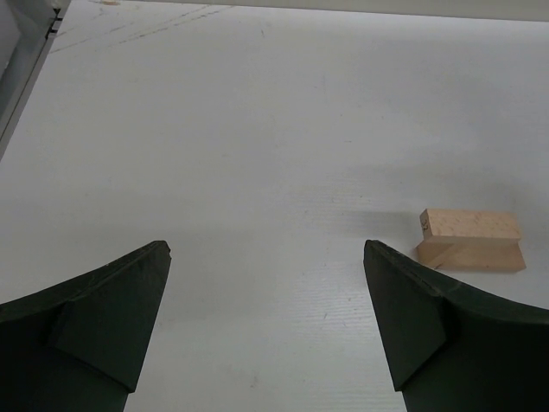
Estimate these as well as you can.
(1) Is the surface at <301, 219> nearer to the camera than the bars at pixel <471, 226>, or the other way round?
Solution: The bars at pixel <471, 226> sits closer.
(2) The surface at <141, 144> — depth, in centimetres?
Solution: The depth is 39.7 cm.
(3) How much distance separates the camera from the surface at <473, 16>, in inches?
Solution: Estimated at 22.0 in.
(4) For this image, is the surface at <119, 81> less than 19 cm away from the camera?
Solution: Nope
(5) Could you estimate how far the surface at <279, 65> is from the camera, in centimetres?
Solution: Somewhere near 47.7 cm.
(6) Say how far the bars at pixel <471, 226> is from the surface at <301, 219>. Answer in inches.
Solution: approx 6.3 in
